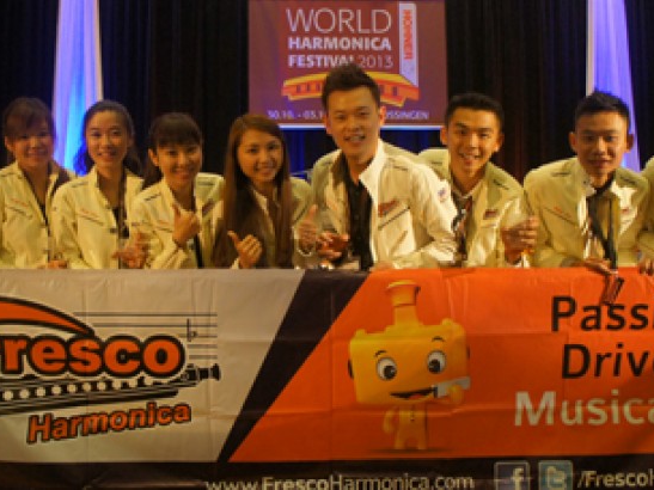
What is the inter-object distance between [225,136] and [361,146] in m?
5.28

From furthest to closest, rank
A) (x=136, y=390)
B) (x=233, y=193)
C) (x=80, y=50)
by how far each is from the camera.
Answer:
1. (x=80, y=50)
2. (x=233, y=193)
3. (x=136, y=390)

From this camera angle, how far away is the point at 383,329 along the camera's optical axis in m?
3.25

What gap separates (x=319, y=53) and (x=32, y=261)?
525 cm

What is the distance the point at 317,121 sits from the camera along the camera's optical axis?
28.5 ft

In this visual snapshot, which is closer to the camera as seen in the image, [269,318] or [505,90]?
[269,318]

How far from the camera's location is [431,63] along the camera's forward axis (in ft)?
28.9

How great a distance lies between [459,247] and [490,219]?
0.77ft

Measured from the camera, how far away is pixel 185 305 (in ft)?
10.5

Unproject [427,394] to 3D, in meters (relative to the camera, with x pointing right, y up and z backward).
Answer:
(0.38, -0.56, -3.21)

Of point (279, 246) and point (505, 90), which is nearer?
point (279, 246)

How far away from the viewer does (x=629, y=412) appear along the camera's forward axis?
3.28 metres

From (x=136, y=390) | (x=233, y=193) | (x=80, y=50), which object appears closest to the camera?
(x=136, y=390)

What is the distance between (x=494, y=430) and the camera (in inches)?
127

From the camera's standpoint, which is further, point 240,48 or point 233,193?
point 240,48

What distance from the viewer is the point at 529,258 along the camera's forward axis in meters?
4.10

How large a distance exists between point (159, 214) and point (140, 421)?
109 cm

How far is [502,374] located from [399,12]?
20.4ft

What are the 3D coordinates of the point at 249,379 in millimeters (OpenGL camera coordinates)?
(-291, -504, -3188)

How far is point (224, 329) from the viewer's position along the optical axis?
321 cm

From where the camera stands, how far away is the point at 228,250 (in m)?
3.74

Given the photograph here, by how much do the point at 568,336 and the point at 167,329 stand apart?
152cm

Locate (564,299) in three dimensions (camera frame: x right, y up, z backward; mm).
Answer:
(912, -209, -3318)
